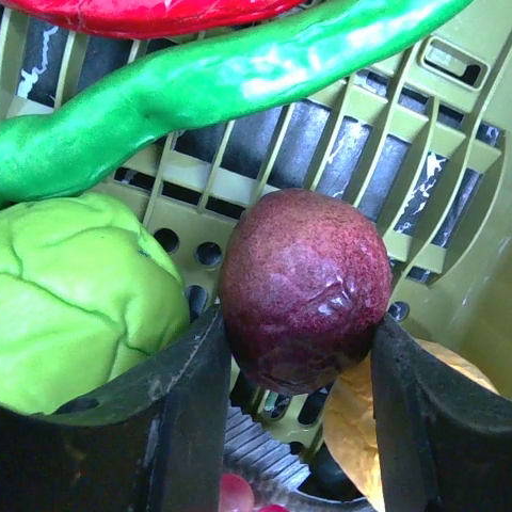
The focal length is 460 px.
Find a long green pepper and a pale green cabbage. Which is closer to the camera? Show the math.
Long green pepper: at (153, 107), depth ≈ 11.9 cm
Pale green cabbage: at (36, 304), depth ≈ 9.9 cm
Compare the depths: 9.9 < 11.9
Closer: pale green cabbage
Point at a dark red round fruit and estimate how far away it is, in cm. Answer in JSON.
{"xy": [304, 282], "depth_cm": 11.9}
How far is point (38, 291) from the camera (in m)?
0.099
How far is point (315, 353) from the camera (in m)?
0.124
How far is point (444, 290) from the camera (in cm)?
18.7
